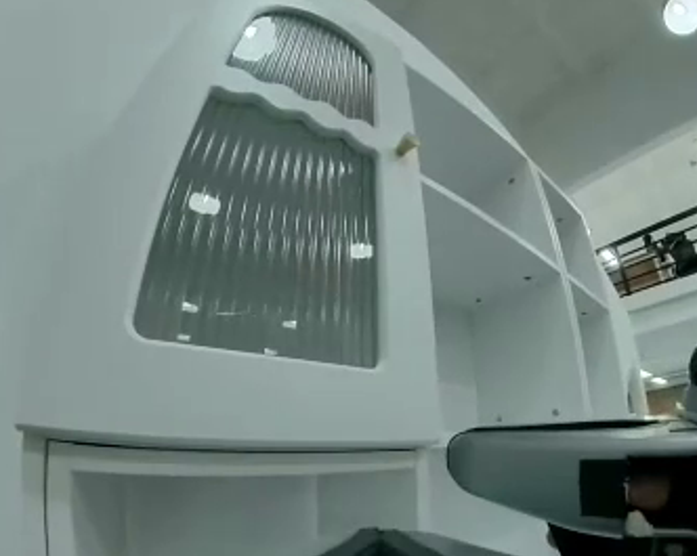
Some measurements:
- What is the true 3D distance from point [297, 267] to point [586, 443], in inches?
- about 9 inches
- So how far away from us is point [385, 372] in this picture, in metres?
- about 0.24 metres
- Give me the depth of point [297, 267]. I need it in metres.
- about 0.25 metres
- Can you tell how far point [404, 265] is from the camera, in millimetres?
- about 302 millimetres
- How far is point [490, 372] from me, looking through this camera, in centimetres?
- about 62 centimetres
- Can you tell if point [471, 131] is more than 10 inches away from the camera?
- yes
